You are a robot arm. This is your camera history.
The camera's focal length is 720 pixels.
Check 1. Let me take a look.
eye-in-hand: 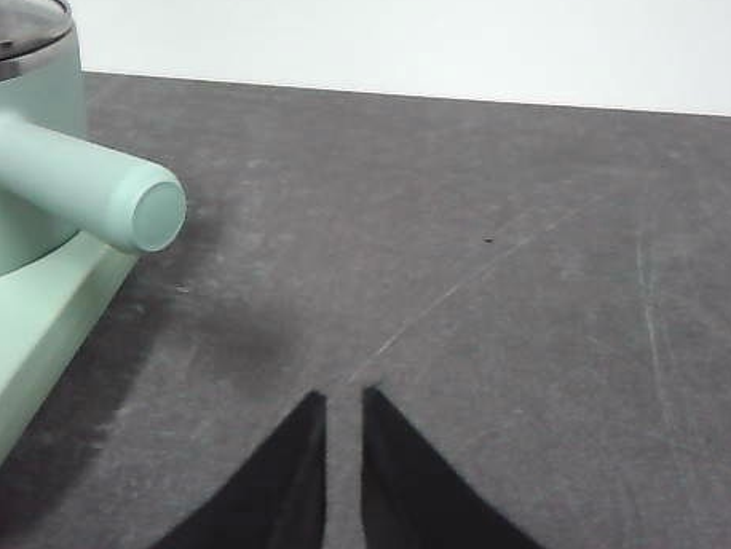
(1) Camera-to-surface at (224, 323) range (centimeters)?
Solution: Maybe 36.8 cm.
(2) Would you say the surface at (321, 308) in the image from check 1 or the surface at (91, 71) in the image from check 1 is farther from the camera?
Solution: The farther one is the surface at (91, 71) in the image from check 1.
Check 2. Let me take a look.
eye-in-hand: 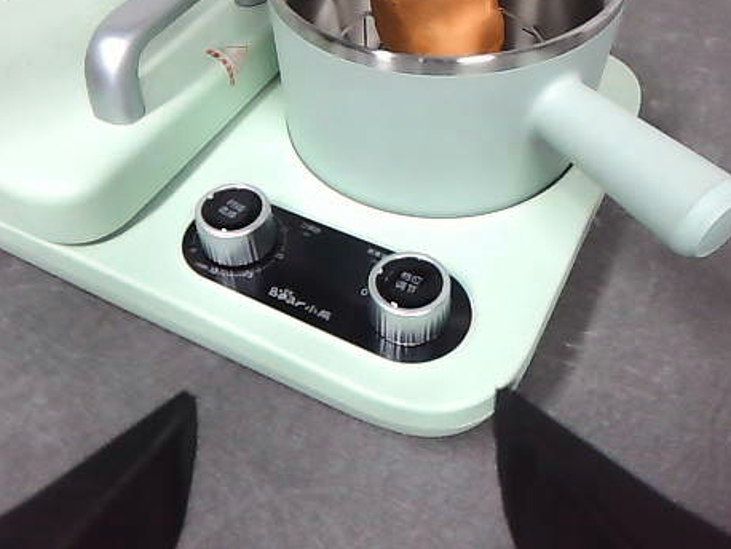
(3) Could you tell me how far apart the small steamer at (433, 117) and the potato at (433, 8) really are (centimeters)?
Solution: 5.3 cm or so.
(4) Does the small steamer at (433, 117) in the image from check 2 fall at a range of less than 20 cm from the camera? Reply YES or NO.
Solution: NO
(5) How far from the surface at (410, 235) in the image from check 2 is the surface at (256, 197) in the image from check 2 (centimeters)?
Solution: About 7.1 cm, straight-line.
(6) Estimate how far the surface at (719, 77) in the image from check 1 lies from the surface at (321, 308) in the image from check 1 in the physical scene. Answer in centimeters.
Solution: Best guess: 51.1 cm.
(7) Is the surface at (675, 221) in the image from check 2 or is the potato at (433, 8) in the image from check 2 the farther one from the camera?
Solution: That would be the potato at (433, 8) in the image from check 2.
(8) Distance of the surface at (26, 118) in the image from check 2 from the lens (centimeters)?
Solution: It's about 32.5 cm away.
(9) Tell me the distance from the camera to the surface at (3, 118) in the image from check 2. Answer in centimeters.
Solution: Close to 32.6 cm.
